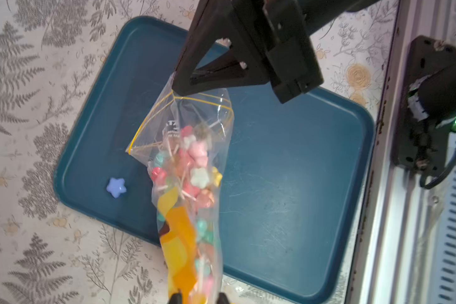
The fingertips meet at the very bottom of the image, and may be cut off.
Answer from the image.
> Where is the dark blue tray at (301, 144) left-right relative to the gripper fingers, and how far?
My estimate is 14.1 centimeters to the right.
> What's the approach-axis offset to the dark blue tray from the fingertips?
22.1 centimeters ahead.
